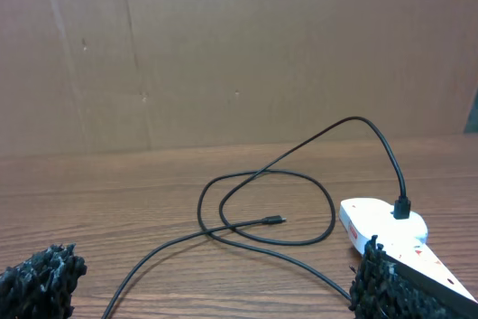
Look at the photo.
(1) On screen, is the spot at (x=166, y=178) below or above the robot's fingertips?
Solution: above
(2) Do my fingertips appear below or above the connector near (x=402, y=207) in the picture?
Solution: below
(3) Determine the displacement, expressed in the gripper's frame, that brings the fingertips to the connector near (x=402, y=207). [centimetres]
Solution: right: 18.3, down: 9.6, forward: 17.2
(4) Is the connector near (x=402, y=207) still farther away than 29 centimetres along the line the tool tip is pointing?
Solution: no
